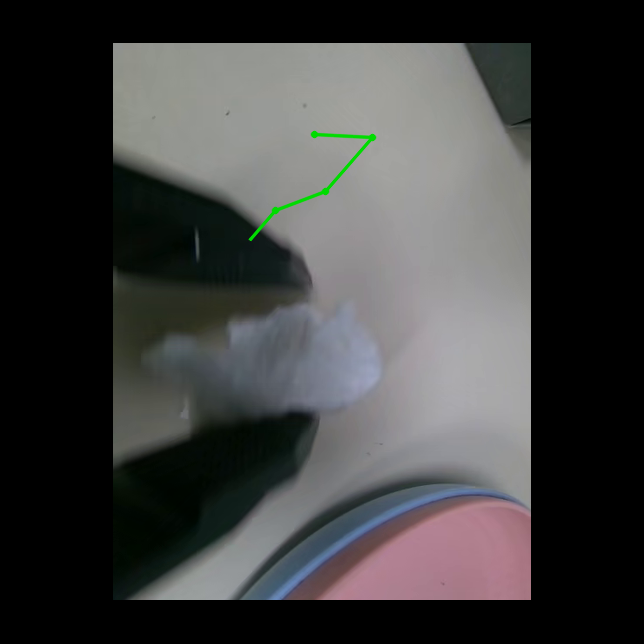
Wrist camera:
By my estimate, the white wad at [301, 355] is 9.0 centimetres from the camera.
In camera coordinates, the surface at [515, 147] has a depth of 15.4 centimetres.
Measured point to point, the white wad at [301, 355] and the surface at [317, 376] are 0.7 centimetres apart.
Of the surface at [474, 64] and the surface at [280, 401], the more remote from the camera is the surface at [474, 64].
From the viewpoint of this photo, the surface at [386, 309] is 12.6 centimetres away.
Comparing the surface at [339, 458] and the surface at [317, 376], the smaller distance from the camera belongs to the surface at [317, 376].
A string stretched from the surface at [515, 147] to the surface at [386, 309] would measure 10.3 centimetres.
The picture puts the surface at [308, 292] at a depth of 10.1 centimetres.
